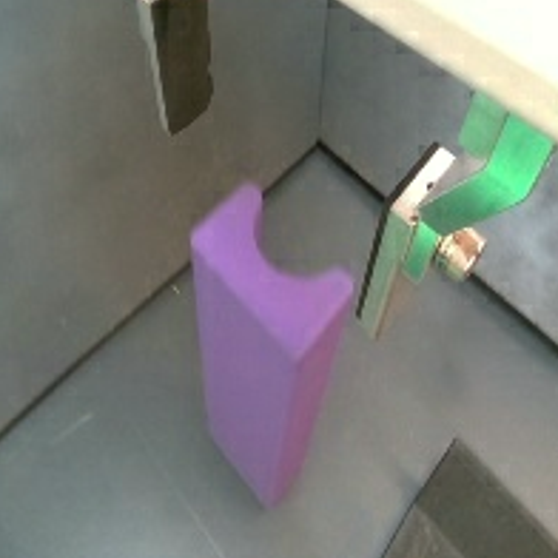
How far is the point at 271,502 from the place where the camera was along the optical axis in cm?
26.9

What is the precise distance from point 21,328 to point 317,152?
0.276 meters

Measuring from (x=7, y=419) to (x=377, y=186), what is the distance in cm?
31.7

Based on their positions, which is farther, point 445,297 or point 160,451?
point 445,297

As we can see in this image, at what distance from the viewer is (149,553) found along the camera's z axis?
0.259 metres

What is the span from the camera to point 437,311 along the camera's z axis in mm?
356

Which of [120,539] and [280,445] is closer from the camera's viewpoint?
[280,445]

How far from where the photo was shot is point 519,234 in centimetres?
35.0

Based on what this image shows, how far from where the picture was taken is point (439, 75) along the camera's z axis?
37.5 centimetres

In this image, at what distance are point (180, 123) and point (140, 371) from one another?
0.189 m

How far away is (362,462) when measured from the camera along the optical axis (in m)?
0.296

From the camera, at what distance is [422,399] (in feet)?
1.052

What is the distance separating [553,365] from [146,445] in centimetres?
29.9

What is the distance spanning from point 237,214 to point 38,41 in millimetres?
192

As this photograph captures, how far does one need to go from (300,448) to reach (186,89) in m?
0.158

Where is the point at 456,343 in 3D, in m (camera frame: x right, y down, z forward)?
(0.134, 0.036, 0.344)

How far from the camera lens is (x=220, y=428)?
0.880 ft

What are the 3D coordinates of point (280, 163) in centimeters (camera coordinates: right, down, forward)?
(0.1, -7.7, 39.6)

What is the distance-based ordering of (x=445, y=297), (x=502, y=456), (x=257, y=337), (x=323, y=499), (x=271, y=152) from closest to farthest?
(x=257, y=337) → (x=323, y=499) → (x=502, y=456) → (x=445, y=297) → (x=271, y=152)

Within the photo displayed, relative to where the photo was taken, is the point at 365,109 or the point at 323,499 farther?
the point at 365,109

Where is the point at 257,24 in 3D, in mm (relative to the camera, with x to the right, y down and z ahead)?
(-18, -161, 373)

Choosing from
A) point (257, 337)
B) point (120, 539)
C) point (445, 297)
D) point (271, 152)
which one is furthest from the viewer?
point (271, 152)

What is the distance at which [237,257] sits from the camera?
0.174 meters
